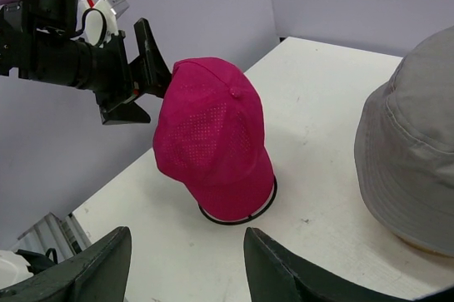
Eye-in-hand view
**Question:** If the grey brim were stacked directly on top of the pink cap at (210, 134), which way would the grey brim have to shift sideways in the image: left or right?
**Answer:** Left

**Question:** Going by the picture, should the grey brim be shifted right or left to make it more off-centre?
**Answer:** Right

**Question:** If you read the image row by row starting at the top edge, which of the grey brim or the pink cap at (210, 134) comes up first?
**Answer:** The pink cap

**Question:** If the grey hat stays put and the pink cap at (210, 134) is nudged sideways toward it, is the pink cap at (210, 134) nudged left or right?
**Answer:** Right

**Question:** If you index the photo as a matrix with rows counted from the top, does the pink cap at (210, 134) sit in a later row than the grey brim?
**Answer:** No

